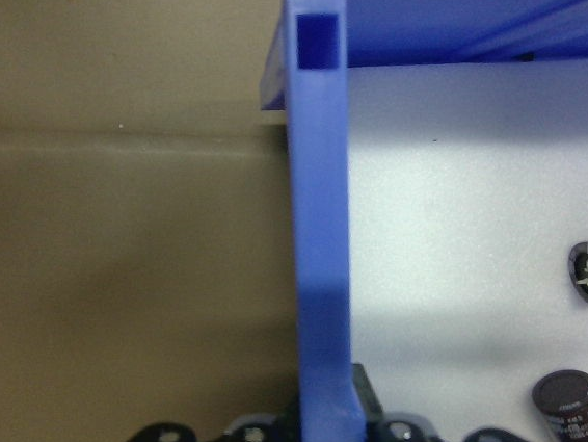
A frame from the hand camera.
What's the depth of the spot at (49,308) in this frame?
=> 10.5 inches
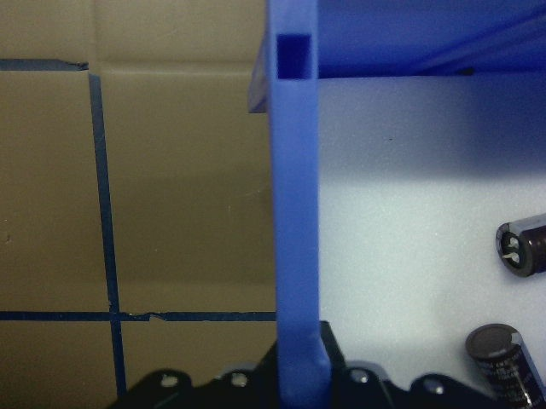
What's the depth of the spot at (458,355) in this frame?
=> 9.3 inches
